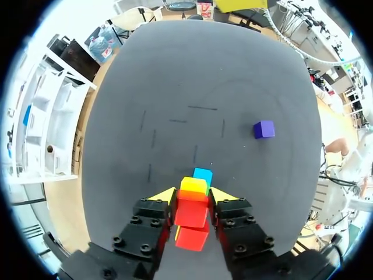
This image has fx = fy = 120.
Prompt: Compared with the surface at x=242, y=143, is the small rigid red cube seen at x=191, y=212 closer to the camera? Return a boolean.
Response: true

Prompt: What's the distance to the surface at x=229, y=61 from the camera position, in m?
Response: 0.250

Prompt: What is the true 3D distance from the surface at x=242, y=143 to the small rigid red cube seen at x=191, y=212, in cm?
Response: 17.0

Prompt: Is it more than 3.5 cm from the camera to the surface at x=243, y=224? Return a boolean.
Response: true

